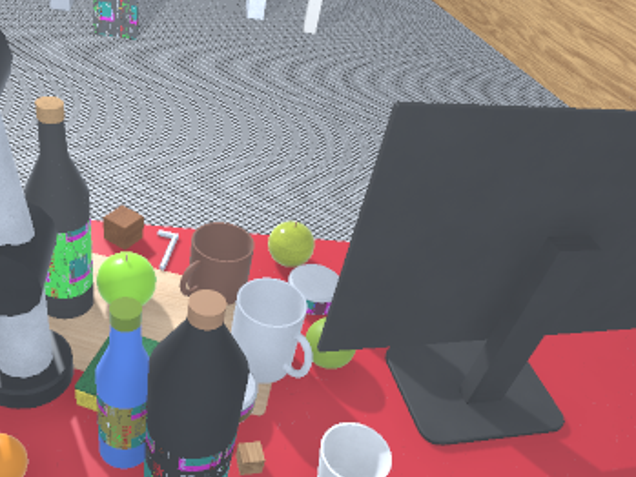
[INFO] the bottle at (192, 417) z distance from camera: 51.6 centimetres
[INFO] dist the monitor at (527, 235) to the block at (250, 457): 39.5 centimetres
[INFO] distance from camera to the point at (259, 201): 250.8 centimetres
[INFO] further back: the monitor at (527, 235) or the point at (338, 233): the point at (338, 233)
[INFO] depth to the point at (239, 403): 54.2 centimetres
